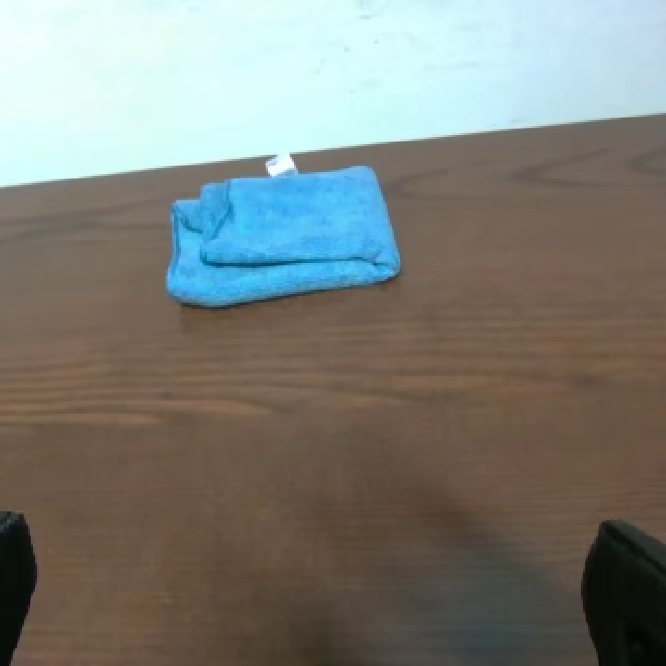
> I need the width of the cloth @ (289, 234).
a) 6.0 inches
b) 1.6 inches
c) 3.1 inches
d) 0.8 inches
a) 6.0 inches
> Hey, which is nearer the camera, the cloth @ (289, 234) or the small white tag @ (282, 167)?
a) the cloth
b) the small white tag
a) the cloth
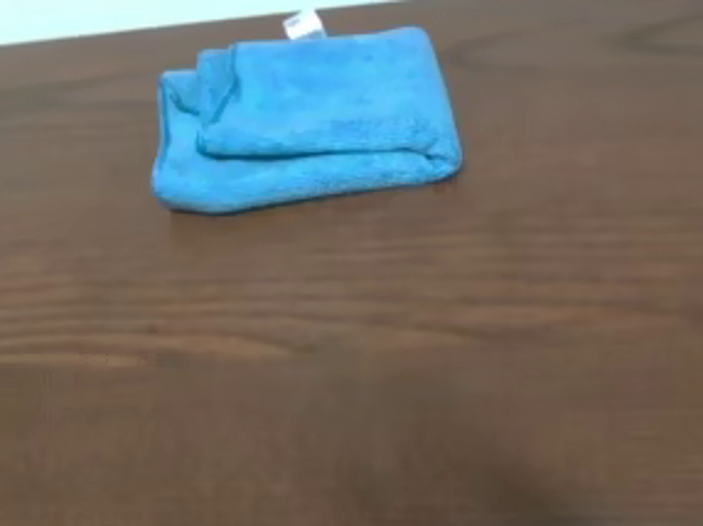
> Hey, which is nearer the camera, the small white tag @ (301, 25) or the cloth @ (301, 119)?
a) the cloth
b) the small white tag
a) the cloth
